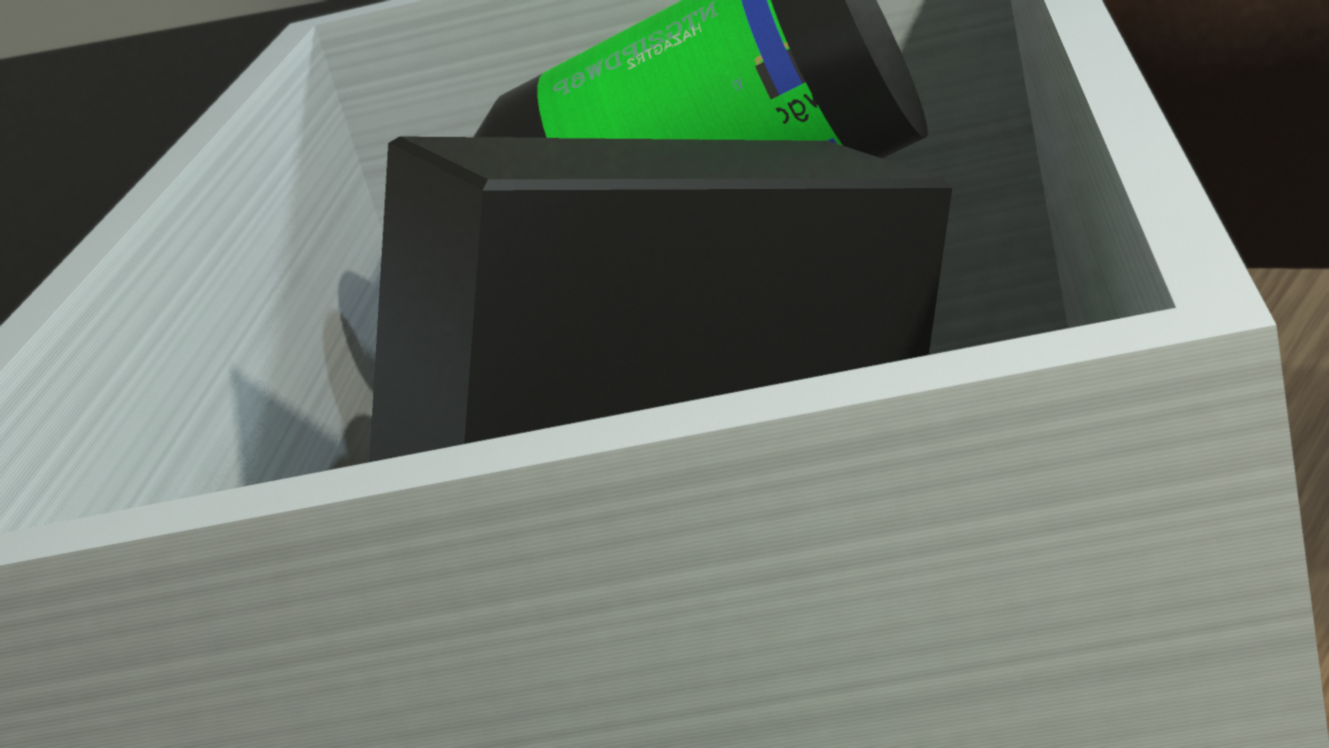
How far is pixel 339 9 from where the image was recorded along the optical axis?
17.421ft

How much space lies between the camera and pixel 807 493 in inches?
9.12

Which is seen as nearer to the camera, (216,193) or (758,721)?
(758,721)

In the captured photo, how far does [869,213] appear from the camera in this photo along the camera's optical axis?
343mm

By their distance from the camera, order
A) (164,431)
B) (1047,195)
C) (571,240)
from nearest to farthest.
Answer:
(571,240)
(164,431)
(1047,195)

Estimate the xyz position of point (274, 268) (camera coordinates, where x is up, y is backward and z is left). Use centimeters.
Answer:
(2.5, -44.8, 9.1)

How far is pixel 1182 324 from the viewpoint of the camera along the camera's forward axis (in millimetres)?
224

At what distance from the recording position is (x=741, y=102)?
413 millimetres

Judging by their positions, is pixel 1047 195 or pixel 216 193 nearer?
pixel 216 193

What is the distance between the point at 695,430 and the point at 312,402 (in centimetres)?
24.1

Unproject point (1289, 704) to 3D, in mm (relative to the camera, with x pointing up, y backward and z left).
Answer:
(-41, -240, -78)

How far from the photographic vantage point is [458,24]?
0.509 meters

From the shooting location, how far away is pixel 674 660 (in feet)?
0.799

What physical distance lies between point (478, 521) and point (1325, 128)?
1.597 meters

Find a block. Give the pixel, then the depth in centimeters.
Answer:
(636,277), 32.3 centimeters

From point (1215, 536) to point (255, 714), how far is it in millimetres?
125

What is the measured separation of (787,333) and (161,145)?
421.8 cm

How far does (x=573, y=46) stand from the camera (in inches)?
20.04
